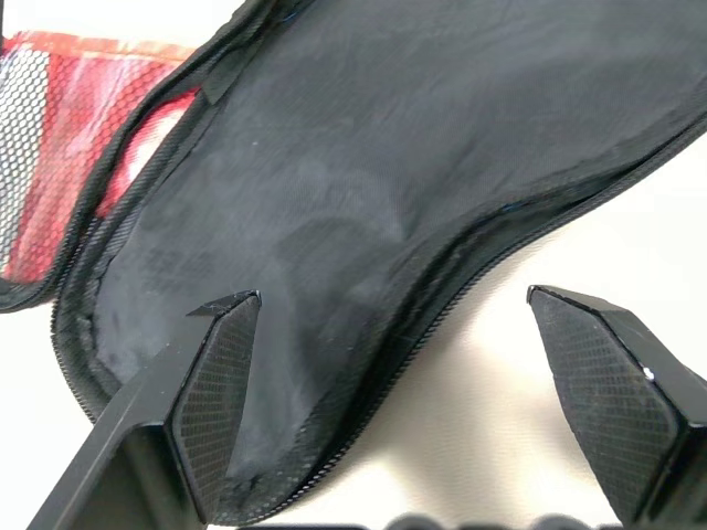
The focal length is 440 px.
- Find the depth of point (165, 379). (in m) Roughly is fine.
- I'd say 0.07 meters.
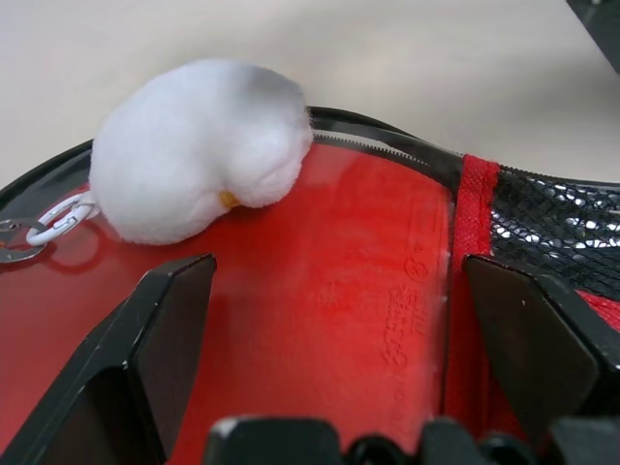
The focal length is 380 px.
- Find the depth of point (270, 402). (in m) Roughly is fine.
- I'd say 0.09 meters.
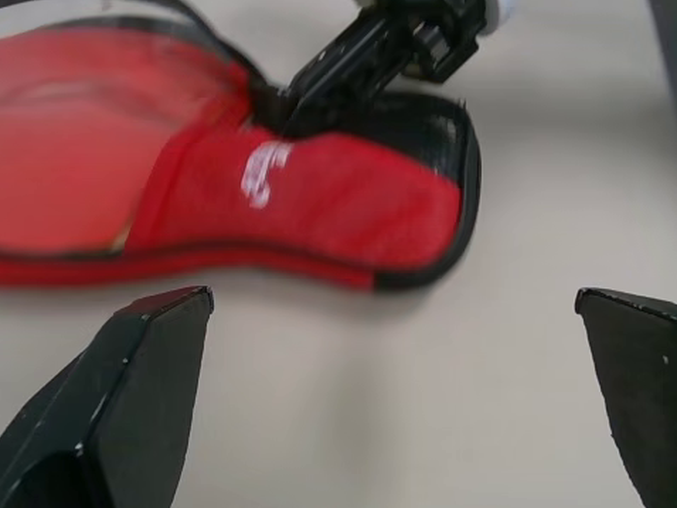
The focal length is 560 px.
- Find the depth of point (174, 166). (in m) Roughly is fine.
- I'd say 0.22 meters.
